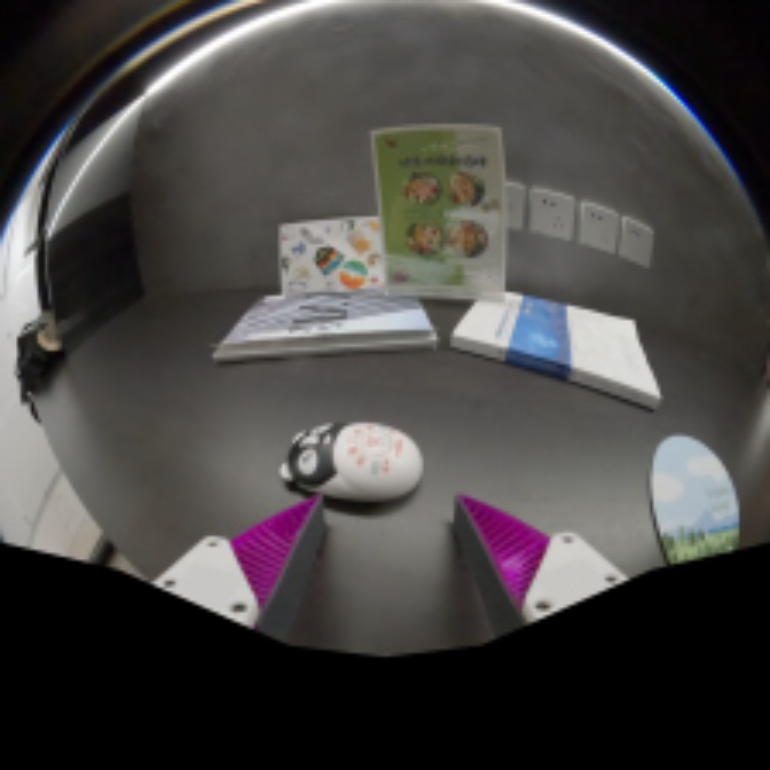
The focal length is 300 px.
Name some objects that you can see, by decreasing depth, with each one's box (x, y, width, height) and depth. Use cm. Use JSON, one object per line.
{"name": "white patterned card", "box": [278, 217, 107, 79], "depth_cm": 54.2}
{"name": "gray white book", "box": [213, 289, 224, 72], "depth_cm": 43.4}
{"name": "white wall socket", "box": [505, 182, 21, 48], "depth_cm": 42.5}
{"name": "white wall socket", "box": [529, 189, 45, 52], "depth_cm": 42.1}
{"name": "green menu sign", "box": [371, 127, 134, 172], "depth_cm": 40.2}
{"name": "white wall socket", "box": [578, 203, 41, 51], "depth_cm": 39.8}
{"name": "white box with blue band", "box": [450, 292, 210, 117], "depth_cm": 37.5}
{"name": "white computer mouse", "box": [278, 423, 145, 79], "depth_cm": 19.6}

